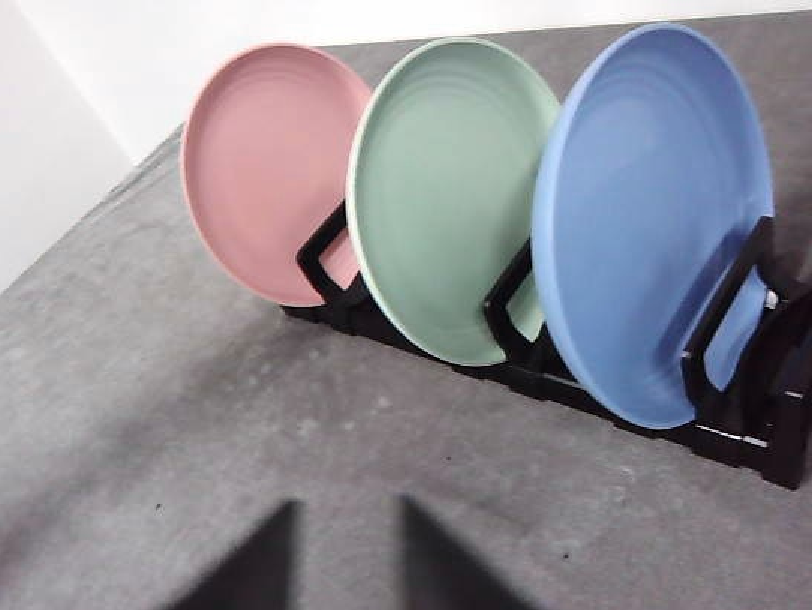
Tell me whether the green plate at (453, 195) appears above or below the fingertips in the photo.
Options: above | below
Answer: above
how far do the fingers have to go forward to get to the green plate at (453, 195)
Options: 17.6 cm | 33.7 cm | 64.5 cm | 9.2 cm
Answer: 33.7 cm
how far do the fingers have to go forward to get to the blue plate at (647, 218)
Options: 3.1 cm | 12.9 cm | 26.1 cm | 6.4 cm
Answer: 26.1 cm
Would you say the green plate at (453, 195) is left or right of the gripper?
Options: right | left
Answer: right
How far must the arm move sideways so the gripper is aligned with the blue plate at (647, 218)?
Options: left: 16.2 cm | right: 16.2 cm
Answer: right: 16.2 cm
